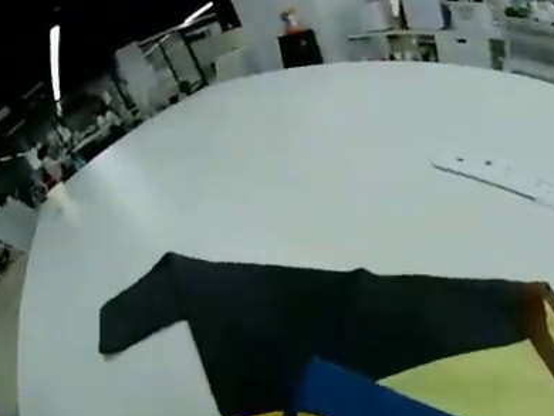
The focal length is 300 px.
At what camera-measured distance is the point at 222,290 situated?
0.255m

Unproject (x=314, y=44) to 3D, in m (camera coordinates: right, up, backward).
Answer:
(0.312, 1.470, -2.375)

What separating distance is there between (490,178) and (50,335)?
1.922 ft

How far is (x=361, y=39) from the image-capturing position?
234.1cm

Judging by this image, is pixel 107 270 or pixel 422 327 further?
pixel 107 270

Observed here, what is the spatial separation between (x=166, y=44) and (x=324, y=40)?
12.385 feet

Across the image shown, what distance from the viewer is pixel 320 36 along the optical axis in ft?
7.709

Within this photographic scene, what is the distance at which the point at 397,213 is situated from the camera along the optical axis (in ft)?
0.878

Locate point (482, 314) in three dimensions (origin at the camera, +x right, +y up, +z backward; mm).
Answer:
(135, -62, -155)

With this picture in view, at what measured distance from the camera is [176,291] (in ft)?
0.909

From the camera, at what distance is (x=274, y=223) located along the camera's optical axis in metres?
0.316

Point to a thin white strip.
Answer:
[550, 205]

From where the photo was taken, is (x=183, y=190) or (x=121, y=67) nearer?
(x=183, y=190)

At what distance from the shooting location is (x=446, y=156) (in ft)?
1.052

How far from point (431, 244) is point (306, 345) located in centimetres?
13.1

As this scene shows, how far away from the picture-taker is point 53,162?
3.870 metres

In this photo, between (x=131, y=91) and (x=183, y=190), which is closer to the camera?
(x=183, y=190)

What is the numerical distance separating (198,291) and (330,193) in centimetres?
17.3
